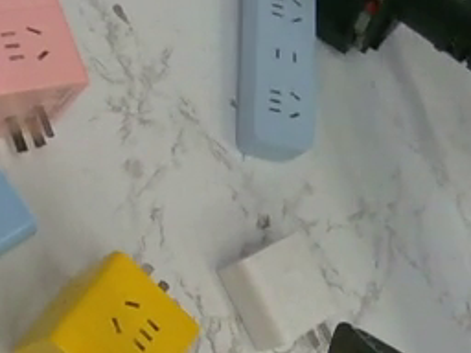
Prompt: If you swept your eyes down from the top edge of the picture, which of the plug or the strip would you come to first?
Response: The strip.

Prompt: If y coordinates were measured upward from the bottom edge of the photo, which of the strip or the plug would have the smaller y?
Response: The plug.

